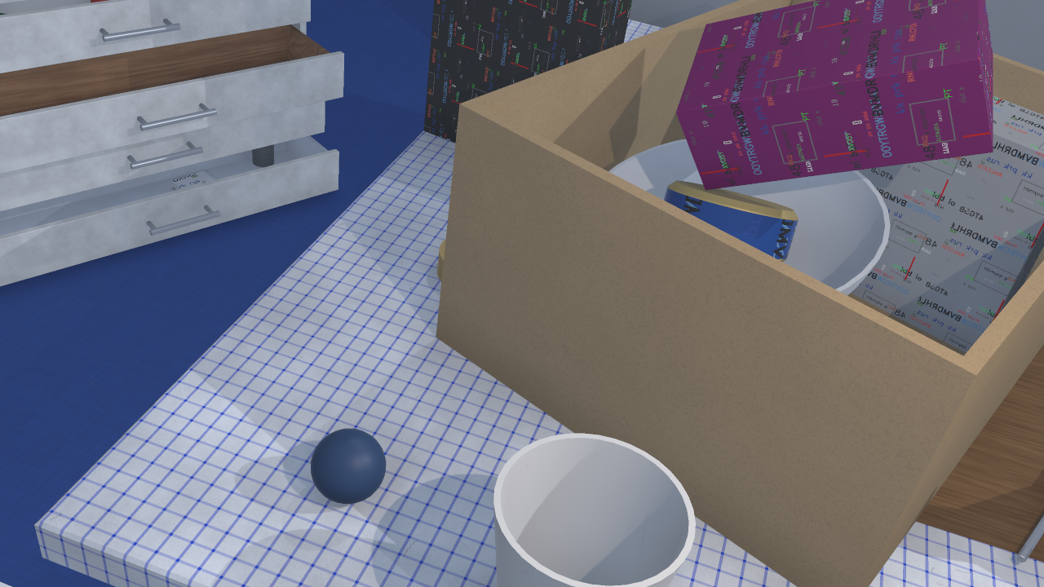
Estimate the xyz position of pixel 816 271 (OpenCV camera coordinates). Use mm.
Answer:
(190, -14, 634)

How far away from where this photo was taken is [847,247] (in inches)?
24.51

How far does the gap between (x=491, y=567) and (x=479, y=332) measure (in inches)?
6.35

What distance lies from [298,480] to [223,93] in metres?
1.257

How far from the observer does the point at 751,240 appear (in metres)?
0.595

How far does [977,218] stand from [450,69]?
1.405 ft

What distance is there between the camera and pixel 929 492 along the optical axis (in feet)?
1.789

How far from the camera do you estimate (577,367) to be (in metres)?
0.572

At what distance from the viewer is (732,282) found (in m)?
0.476

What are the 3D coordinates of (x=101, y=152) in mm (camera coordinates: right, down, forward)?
(-698, -235, 1634)

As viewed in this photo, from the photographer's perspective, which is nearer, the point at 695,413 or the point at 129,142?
the point at 695,413

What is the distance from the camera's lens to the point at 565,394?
58.8cm

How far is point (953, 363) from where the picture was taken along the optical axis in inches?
16.40

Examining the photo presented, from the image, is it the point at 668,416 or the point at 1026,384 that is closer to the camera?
the point at 668,416

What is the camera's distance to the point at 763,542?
0.529m

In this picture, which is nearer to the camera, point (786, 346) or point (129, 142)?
point (786, 346)

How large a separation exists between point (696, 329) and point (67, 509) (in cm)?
33.5
